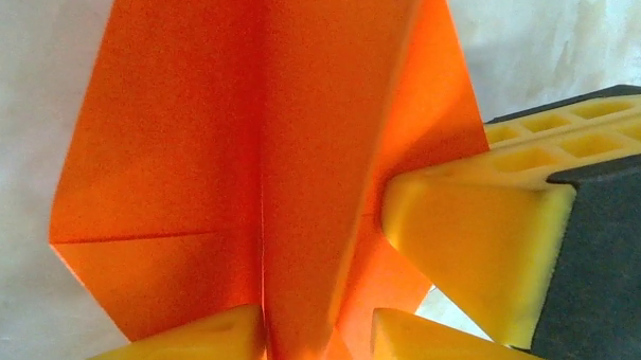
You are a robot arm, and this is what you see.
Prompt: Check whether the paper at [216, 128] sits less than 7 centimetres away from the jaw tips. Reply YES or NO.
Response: YES

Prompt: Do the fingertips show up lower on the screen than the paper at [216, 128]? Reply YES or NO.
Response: YES

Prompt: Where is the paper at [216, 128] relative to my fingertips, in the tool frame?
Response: left 2.2 centimetres; up 4.2 centimetres; forward 1.4 centimetres

